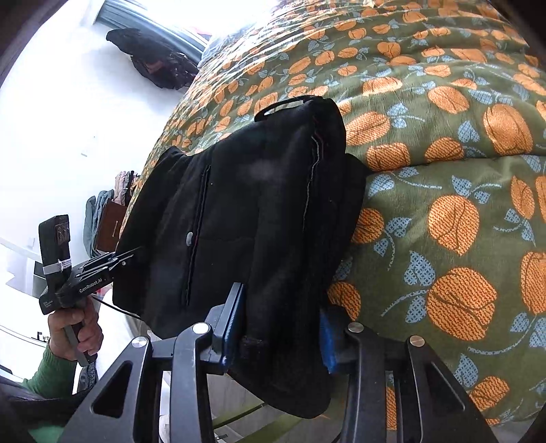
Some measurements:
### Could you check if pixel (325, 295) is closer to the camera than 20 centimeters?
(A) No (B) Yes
B

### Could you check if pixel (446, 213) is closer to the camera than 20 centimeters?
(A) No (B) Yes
B

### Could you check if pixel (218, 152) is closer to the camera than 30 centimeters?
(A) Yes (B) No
A

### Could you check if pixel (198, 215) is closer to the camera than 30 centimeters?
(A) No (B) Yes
B

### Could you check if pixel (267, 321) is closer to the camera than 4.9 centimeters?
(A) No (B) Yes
A

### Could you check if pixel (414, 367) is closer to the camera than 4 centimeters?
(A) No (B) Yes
A

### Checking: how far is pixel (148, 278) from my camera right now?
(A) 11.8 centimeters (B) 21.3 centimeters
B

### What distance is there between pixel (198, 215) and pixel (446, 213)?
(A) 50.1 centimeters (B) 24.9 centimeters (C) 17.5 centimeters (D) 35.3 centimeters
C

